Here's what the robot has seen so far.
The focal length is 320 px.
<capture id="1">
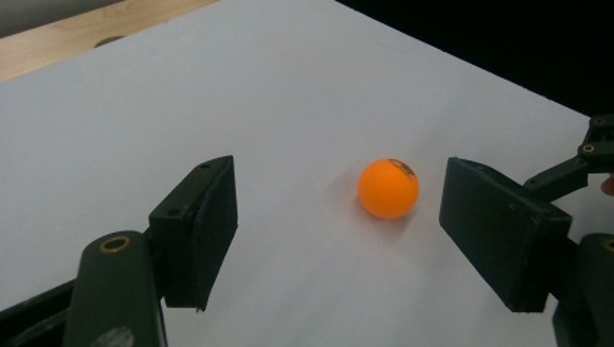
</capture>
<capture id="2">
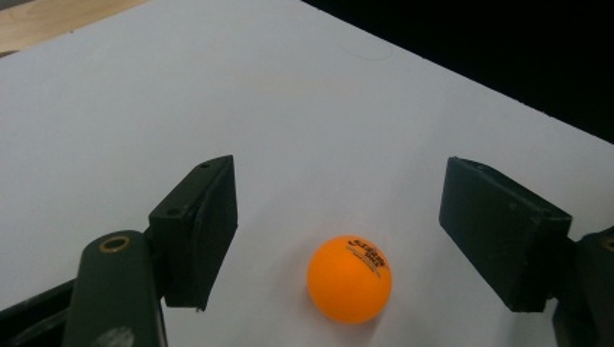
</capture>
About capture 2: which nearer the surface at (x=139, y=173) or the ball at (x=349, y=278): the ball at (x=349, y=278)
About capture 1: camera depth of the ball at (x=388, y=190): 19.4 cm
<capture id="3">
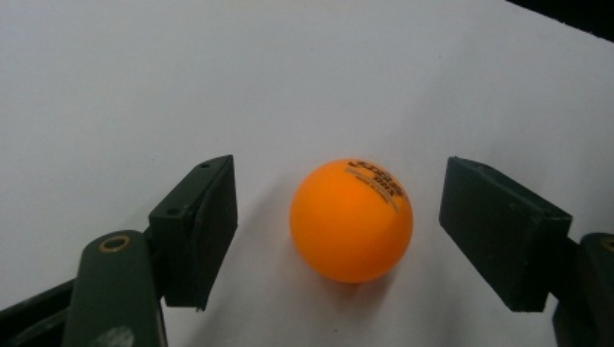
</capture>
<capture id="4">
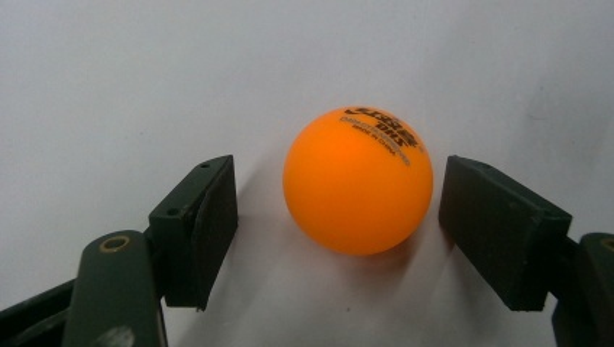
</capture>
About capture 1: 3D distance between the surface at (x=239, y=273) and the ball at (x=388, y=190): 10.3 cm
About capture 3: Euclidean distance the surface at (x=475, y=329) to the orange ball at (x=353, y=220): 6.8 cm
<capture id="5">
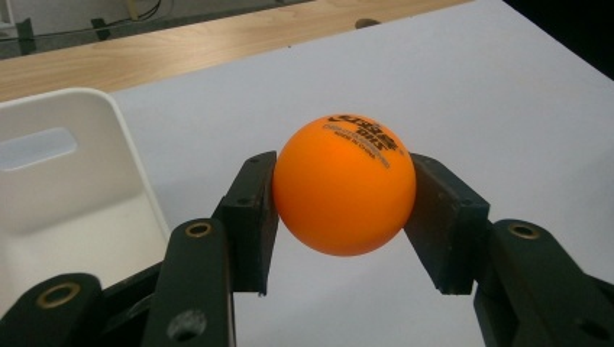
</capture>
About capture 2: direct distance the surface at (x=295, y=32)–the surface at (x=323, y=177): 17.1 cm
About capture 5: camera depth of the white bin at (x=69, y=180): 20.1 cm
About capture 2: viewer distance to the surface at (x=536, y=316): 17.4 cm
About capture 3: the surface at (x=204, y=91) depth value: 15.5 cm
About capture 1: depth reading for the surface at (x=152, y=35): 31.7 cm
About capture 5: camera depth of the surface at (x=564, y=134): 36.1 cm
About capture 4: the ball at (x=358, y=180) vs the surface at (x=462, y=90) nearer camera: the ball at (x=358, y=180)
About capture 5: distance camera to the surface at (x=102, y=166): 20.7 cm
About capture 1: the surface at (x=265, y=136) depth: 25.4 cm
